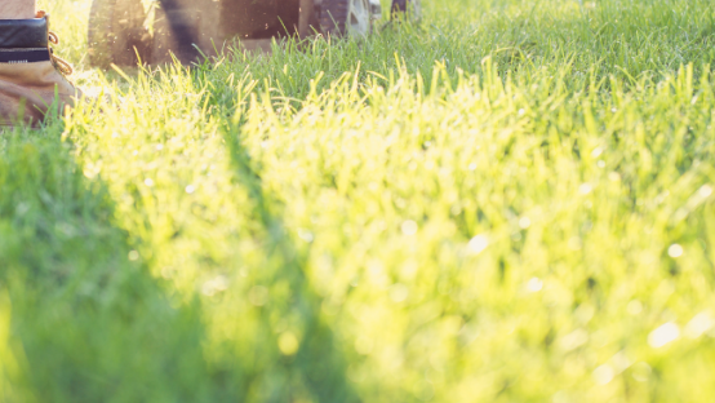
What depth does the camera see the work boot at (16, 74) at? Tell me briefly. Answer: Around 1.97 metres.
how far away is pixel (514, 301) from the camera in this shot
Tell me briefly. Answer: The depth is 1.43 metres.
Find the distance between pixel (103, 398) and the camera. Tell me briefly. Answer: I'd estimate 1.34 metres.
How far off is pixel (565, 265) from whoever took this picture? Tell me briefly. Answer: The depth is 1.49 metres.
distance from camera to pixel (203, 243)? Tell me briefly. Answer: About 1.55 metres from the camera.
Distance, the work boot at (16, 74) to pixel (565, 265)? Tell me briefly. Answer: ~0.86 metres
